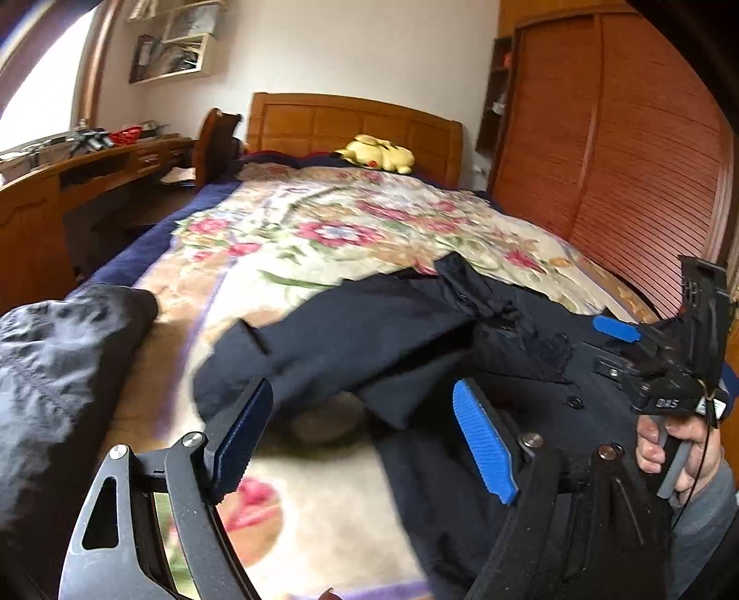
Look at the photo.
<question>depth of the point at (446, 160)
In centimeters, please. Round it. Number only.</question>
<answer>170</answer>
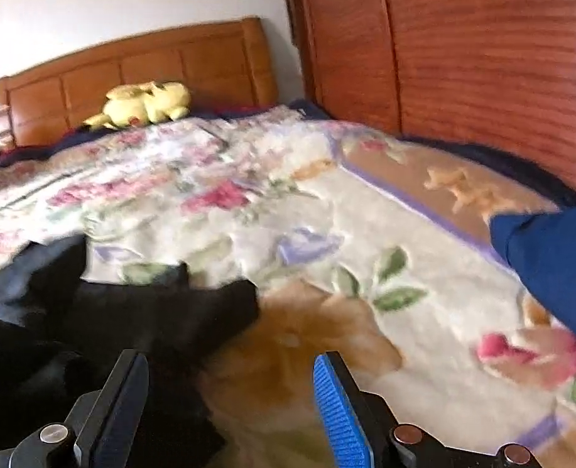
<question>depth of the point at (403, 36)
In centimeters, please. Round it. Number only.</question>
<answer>76</answer>
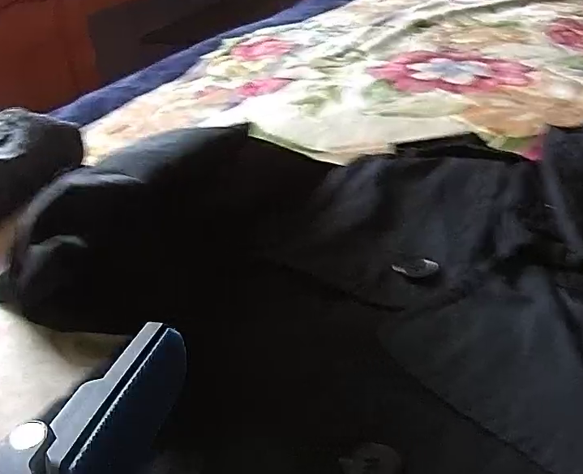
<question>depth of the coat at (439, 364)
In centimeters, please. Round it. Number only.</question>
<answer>23</answer>
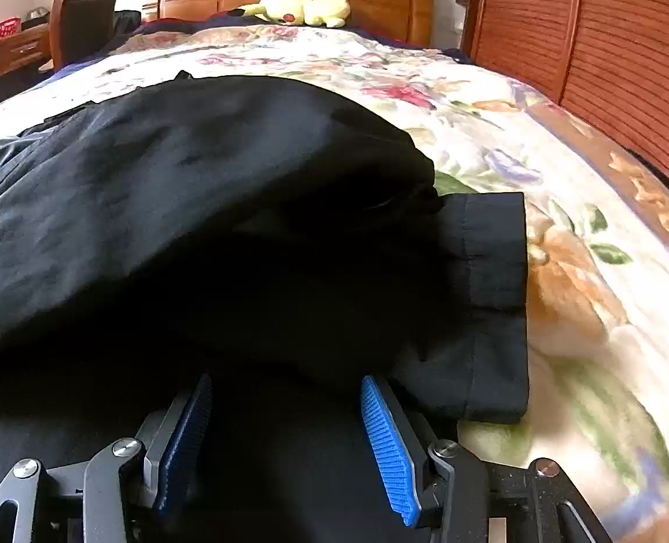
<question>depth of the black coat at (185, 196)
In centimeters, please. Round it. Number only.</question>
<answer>11</answer>
